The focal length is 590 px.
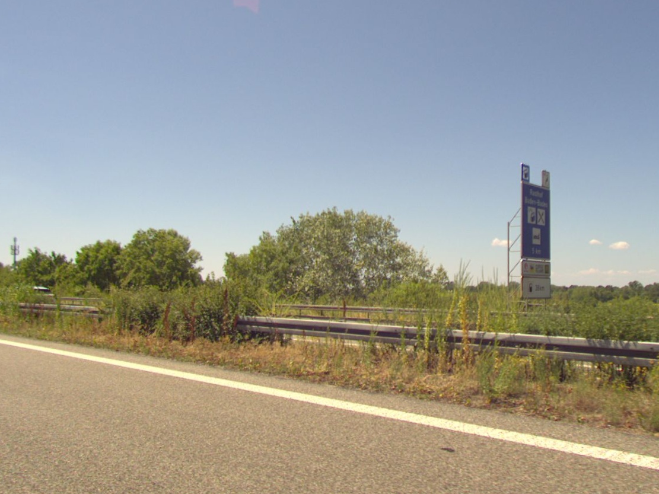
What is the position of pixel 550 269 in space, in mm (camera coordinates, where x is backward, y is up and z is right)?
(-30261, -1134, 11578)

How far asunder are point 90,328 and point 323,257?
33703 mm

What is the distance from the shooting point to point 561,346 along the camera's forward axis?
24.9ft

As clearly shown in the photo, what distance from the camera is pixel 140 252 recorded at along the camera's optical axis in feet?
218

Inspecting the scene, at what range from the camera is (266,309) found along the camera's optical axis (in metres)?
12.9

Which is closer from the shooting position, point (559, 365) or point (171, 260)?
point (559, 365)

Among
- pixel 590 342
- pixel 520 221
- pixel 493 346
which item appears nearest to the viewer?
pixel 590 342

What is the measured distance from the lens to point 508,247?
97.1ft

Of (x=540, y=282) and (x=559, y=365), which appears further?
(x=540, y=282)

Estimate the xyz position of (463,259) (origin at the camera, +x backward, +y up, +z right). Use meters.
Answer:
(-9.17, -0.19, 2.11)

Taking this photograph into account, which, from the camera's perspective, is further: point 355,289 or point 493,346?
point 355,289

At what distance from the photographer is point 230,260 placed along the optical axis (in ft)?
177

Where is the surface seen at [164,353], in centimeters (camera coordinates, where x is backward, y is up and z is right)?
(-1244, -215, -339)

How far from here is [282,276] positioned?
5109 cm

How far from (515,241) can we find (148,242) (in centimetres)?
4794

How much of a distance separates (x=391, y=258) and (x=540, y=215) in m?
21.8

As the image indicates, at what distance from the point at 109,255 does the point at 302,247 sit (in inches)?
1119

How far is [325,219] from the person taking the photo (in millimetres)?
52641

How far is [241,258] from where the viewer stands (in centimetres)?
5493

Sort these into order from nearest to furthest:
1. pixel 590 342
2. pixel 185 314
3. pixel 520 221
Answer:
pixel 590 342, pixel 185 314, pixel 520 221

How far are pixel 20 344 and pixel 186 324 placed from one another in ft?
15.7

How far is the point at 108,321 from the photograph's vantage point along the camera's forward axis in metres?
15.6

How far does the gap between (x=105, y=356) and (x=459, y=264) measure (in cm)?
757
